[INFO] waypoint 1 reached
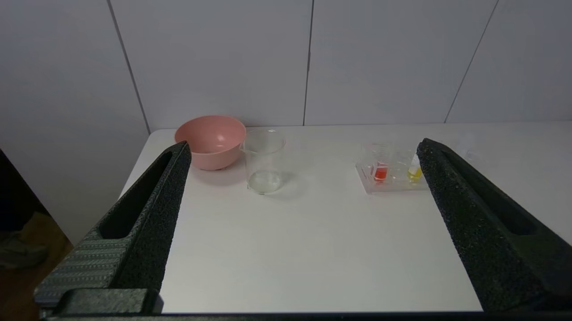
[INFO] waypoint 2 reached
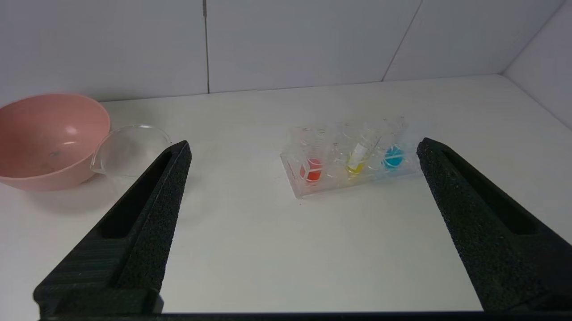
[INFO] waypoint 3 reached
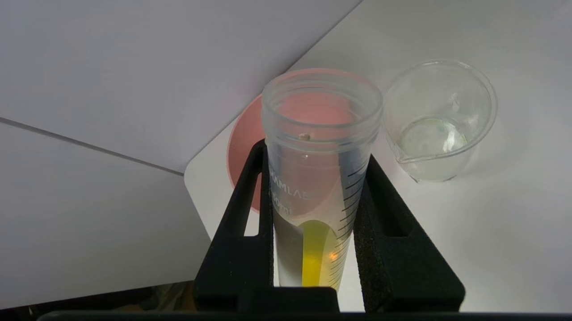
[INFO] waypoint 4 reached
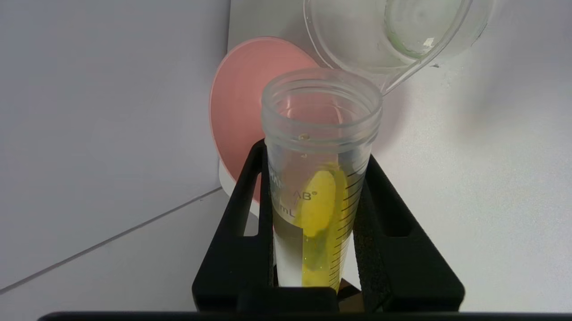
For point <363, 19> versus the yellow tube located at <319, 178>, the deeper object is point <363, 19>.
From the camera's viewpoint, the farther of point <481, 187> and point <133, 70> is point <133, 70>.
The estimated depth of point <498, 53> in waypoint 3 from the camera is 0.31 m.
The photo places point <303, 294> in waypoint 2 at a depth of 0.36 m.
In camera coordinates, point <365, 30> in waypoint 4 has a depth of 0.24 m.
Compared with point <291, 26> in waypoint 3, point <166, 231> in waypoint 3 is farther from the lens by 0.21 m.
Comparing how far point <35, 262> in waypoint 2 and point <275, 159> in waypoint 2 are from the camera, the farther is point <275, 159> in waypoint 2.
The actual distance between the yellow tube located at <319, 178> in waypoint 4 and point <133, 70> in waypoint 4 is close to 0.26 m.
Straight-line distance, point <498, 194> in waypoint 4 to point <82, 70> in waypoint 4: 0.35 m.
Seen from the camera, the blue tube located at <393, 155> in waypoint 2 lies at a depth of 0.49 m.
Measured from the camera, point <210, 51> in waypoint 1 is 0.62 m away.
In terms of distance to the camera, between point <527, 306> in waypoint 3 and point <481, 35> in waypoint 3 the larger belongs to point <481, 35> in waypoint 3.
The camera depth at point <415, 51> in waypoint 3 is 0.35 m.
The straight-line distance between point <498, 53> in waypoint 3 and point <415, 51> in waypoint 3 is 0.08 m.
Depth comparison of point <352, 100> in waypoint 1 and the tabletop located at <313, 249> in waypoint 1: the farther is point <352, 100> in waypoint 1.
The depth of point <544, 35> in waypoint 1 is 0.65 m.
